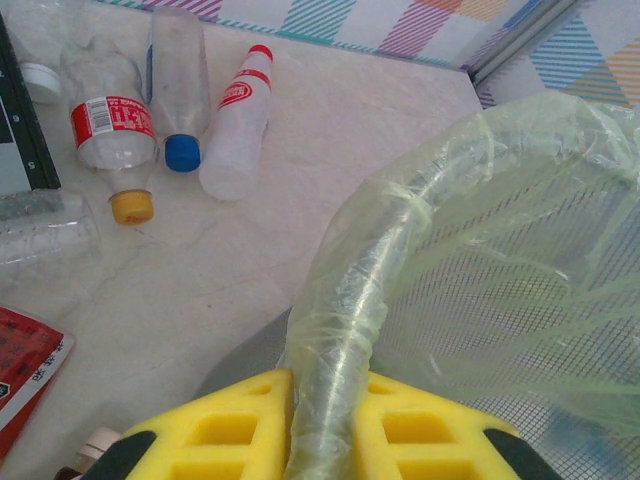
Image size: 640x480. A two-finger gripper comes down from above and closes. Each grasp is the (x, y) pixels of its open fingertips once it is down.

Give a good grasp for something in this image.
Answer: [[210, 97], [274, 124]]

